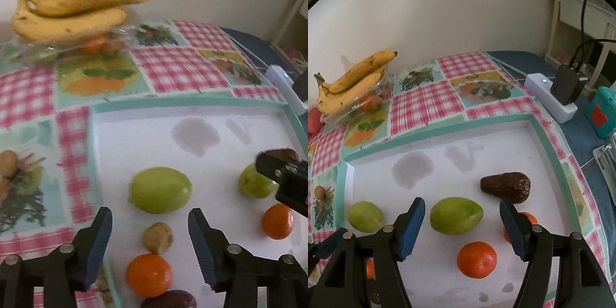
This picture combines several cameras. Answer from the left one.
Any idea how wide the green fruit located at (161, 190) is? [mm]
50
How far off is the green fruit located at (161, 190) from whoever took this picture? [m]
0.144
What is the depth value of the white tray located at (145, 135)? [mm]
202
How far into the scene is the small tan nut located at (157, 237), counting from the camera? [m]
0.143
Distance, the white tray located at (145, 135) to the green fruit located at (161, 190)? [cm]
7.8
